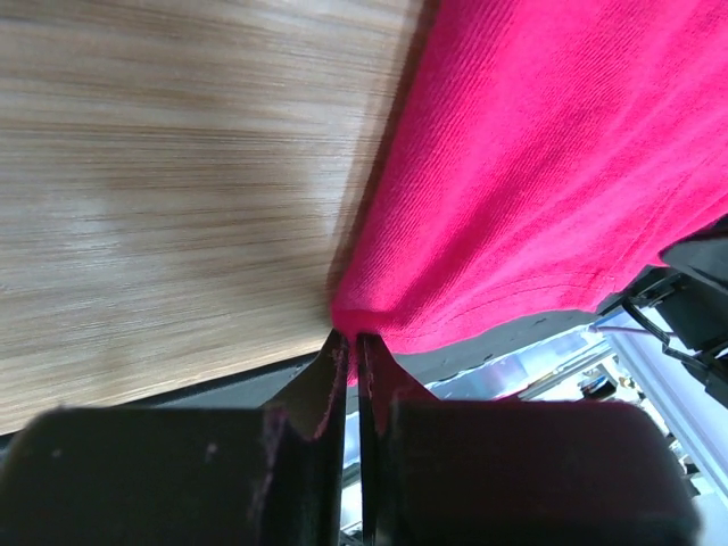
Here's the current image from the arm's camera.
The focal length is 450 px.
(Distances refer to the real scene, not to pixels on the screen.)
As the crow flies, the point at (389, 168) to the point at (438, 356) is 0.183 m.
The estimated depth of the point at (575, 211) from the camera is 0.128 m.
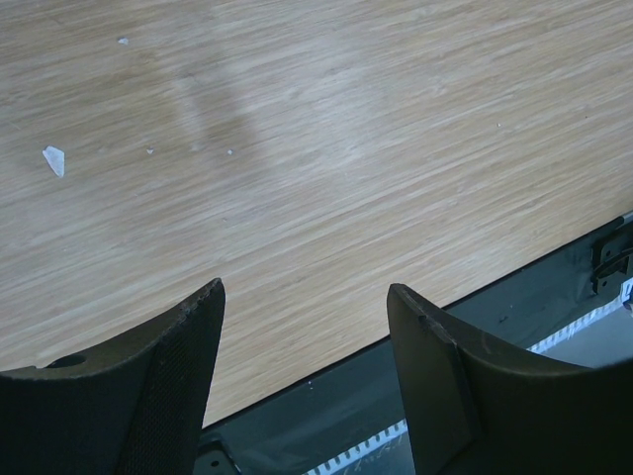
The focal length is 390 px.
As the crow flies, the point at (112, 56) to the point at (595, 16) is 0.342 m.
The estimated depth of the point at (595, 16) from the camera is 0.295 m.
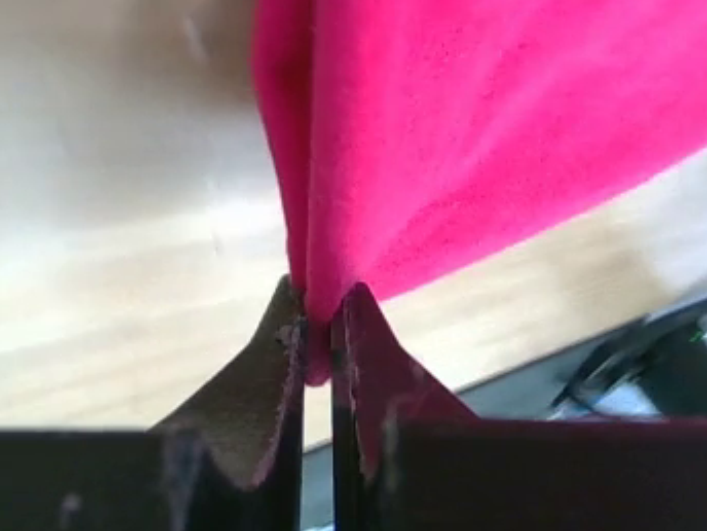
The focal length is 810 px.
As the crow flies, the point at (149, 147) to the point at (68, 9) is 0.035 m.
The estimated depth of the point at (695, 280) from the camera is 0.510 m.
